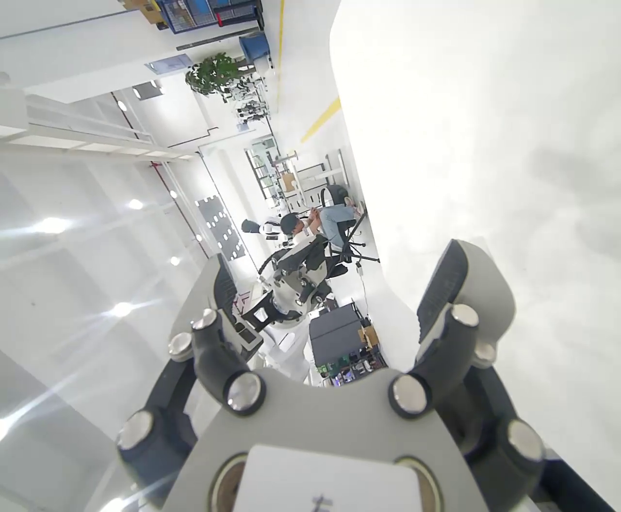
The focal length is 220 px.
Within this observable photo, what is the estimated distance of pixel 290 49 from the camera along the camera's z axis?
10.057 feet

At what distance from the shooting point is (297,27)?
2565mm

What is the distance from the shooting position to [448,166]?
0.799 ft

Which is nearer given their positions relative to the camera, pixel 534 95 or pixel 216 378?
pixel 216 378

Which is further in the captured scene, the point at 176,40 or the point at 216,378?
the point at 176,40

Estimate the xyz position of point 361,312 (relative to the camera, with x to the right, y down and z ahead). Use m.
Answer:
(0.747, 1.716, 5.070)

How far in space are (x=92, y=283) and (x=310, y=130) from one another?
4.419 m

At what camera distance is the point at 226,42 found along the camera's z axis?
4.120 meters

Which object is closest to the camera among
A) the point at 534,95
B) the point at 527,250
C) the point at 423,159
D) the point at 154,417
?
the point at 154,417

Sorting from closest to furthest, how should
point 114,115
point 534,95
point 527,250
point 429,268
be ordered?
point 534,95 < point 527,250 < point 429,268 < point 114,115

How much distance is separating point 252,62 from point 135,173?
3832 mm

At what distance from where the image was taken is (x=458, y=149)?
0.223 metres

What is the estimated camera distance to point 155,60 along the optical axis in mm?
3743

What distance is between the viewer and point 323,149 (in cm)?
340.3

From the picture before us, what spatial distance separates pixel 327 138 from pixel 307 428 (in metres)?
3.384

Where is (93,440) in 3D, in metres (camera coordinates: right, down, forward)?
(-3.348, 2.851, 3.028)

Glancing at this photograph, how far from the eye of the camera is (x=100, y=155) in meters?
4.597

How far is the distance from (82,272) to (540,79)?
5.409 m

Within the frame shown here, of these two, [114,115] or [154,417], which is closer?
[154,417]

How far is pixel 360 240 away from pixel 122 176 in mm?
5610

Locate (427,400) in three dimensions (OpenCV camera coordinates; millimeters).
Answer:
(27, 44, 60)

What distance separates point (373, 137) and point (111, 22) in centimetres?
559.7

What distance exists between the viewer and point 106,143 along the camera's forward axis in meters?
4.420
